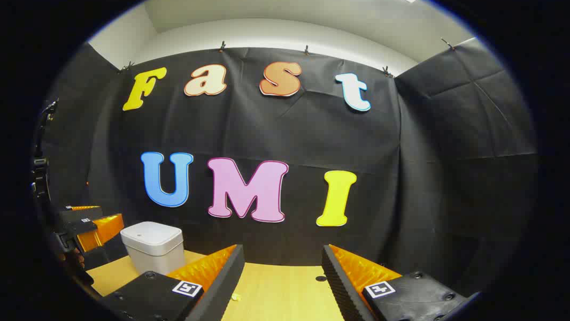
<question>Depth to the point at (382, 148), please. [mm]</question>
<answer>That's 783mm.</answer>
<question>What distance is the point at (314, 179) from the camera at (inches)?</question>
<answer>29.2in, roughly.</answer>
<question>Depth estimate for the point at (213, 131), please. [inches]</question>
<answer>It's about 28.4in away.</answer>
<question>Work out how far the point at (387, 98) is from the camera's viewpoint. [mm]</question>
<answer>About 830mm.</answer>
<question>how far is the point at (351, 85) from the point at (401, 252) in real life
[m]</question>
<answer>Looks like 1.065m.</answer>
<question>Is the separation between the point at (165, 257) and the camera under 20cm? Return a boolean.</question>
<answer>false</answer>
